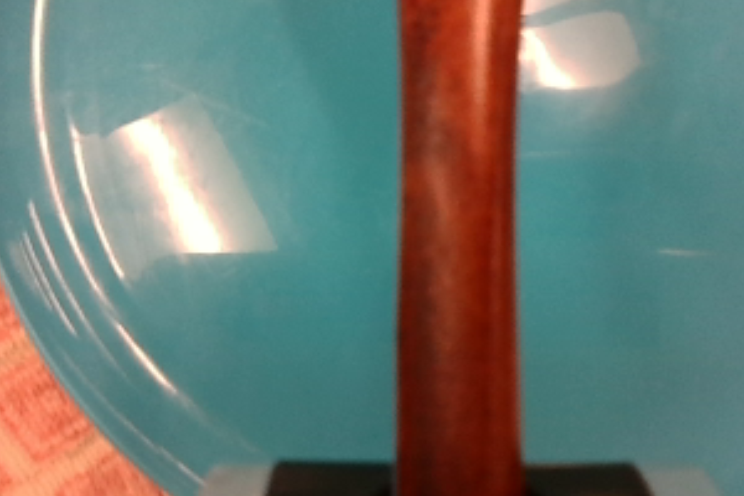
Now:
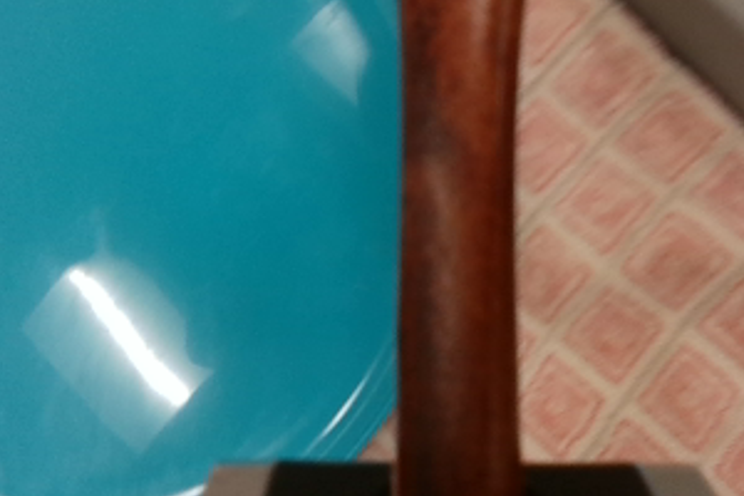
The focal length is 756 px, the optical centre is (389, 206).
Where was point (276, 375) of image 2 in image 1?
[678, 413]
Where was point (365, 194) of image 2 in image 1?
out of view
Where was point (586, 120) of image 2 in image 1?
out of view
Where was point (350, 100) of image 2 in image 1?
out of view
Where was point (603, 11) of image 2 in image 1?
out of view
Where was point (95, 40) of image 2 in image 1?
out of view
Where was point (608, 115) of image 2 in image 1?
out of view
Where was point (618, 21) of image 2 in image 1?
out of view
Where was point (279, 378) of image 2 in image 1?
[680, 417]
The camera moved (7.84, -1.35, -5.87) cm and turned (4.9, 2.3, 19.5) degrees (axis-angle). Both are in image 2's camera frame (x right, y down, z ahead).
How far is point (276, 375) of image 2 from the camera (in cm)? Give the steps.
In image 1: (678, 413)
Lens distortion: small
Without the rotation = (678, 413) rotated by (-4.9, -2.3, -19.5) degrees = (713, 374)
Disparity in x = 713 - 276 = 437 px
Pixels from centre = 713 - 389 = 324 px
Depth = (focal length × move right - pixels from centre × move ahead) / disparity = (756 × 7.84 - 324 × (-5.87)) / 437 = (5927.04 - (-1901.88)) / 437 = 7828.92 / 437 = 17.9 cm
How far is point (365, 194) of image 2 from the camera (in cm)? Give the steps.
In image 1: out of view, so can't triangulate
Depth ≈ 18.2 cm
